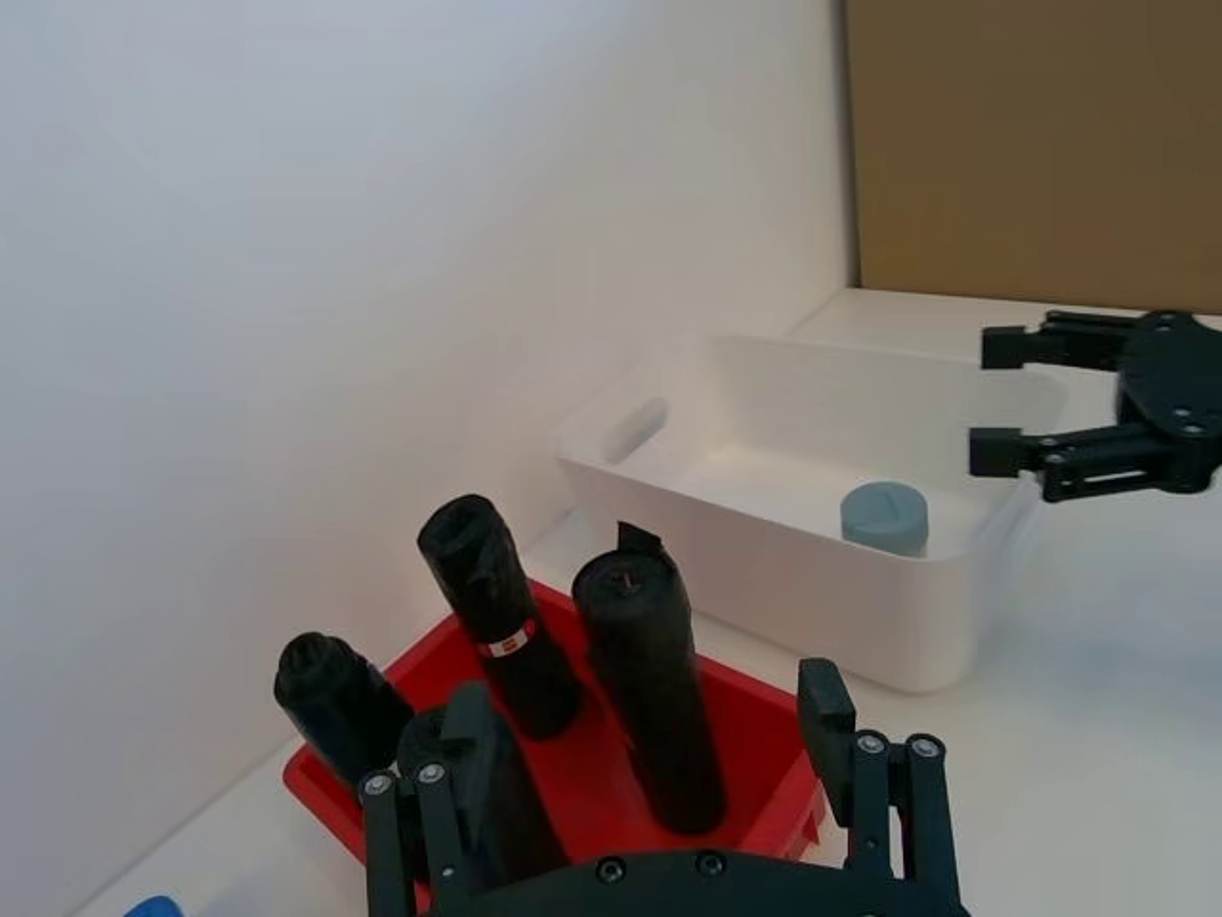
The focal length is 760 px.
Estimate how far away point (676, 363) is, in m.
0.615
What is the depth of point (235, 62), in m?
0.402
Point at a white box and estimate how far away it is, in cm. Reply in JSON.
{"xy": [732, 447], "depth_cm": 65.9}
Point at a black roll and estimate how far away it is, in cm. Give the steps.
Pixel: (631, 593)
Edge pixels: (605, 692), (698, 669)
Apparent size = √((698 − 605)² + (692 − 669)²) = 96 px
True size ≈ 4.1 cm
Distance from the camera = focal length × true size / apparent size = 760 × 4.1 / 96 = 32.5 cm
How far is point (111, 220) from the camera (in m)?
0.377
